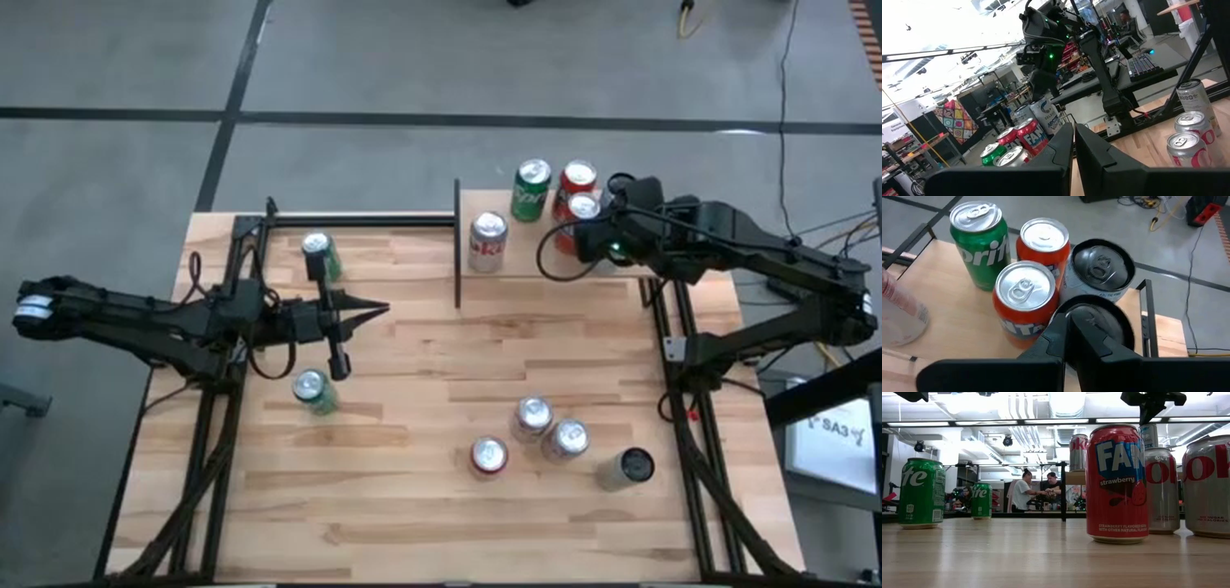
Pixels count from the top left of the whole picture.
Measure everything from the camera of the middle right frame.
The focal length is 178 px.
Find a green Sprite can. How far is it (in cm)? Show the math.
Pixel: (979, 242)
Edge pixels: (960, 254), (1008, 235)
Size in pixels = √((1008 − 960)² + (254 − 235)²) = 52 px
Physical size ≈ 6.2 cm
Distance from the camera = focal length × physical size / size in pixels = 178 × 6.2 / 52 = 21.2 cm
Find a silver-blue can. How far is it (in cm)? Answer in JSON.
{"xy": [1100, 267], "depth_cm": 14.0}
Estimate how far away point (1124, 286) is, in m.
0.134
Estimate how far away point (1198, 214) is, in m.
2.043
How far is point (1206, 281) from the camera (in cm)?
173.4
